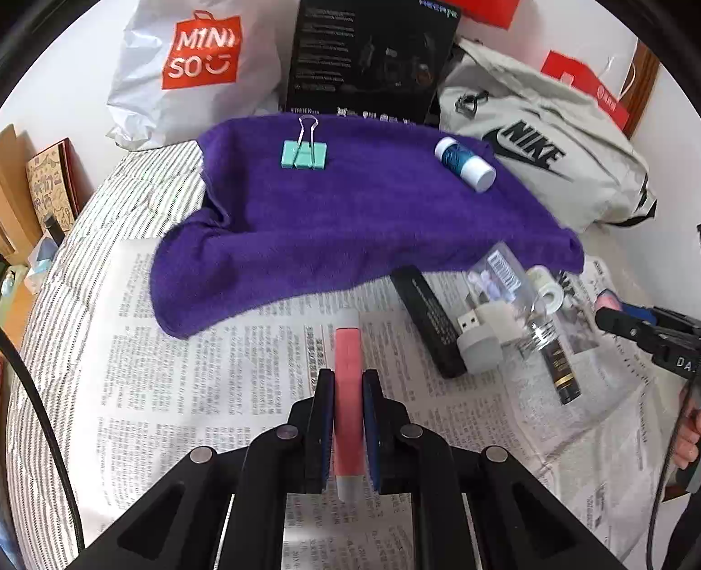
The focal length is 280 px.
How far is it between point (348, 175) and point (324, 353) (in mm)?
178

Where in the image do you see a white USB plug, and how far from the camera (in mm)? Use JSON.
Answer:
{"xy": [483, 330], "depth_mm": 140}

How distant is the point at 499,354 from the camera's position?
0.443ft

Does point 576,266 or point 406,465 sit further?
point 576,266

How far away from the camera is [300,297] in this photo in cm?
16.8

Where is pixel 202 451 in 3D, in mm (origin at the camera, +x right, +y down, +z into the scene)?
(-41, 45, 58)

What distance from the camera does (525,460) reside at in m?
0.119

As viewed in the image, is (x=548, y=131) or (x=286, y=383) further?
(x=548, y=131)

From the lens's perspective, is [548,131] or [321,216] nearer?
[321,216]

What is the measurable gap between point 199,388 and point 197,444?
3.0 cm

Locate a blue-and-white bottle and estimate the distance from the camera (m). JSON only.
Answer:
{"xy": [464, 163], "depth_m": 0.281}

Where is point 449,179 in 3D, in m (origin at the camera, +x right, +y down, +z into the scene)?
(0.115, -0.124, 0.294)

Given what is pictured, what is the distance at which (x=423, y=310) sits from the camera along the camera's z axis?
0.546 ft

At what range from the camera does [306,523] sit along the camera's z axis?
0.287ft

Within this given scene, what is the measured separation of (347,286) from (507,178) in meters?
0.268

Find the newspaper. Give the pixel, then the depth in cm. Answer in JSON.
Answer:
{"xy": [206, 378], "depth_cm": 12.6}

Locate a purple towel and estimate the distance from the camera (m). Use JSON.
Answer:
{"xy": [351, 219], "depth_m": 0.215}

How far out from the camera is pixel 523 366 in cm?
16.5

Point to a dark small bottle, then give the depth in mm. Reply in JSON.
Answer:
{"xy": [561, 369], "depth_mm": 159}

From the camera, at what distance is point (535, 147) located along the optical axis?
29.4cm

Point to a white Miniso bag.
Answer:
(192, 69)

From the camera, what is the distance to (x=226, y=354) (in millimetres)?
137

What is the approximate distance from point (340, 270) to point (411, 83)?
33.4 centimetres
